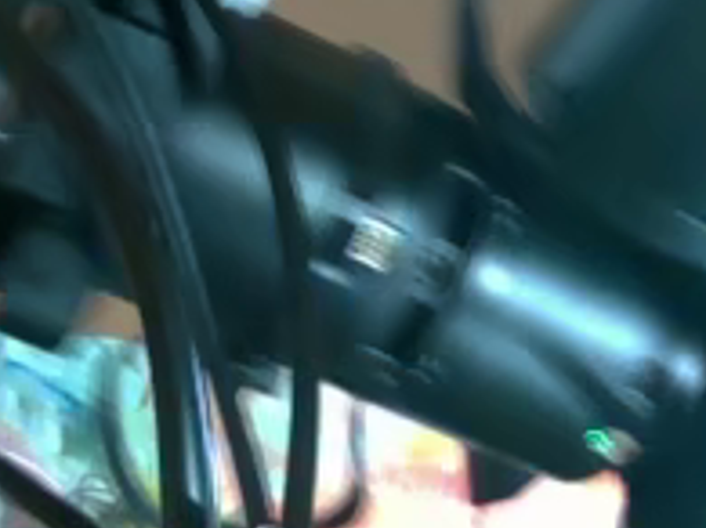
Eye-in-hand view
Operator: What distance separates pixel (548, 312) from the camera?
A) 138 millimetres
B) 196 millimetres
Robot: B) 196 millimetres
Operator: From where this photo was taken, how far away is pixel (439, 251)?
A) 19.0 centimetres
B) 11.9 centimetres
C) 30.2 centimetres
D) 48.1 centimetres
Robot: A) 19.0 centimetres
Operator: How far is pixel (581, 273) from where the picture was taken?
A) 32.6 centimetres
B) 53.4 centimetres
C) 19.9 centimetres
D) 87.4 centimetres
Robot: C) 19.9 centimetres
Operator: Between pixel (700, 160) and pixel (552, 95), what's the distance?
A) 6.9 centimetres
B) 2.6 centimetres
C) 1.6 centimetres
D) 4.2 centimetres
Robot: B) 2.6 centimetres
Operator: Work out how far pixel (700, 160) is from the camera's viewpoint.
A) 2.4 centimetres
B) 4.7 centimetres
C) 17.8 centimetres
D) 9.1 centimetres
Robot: C) 17.8 centimetres
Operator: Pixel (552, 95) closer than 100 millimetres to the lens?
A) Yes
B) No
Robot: B) No
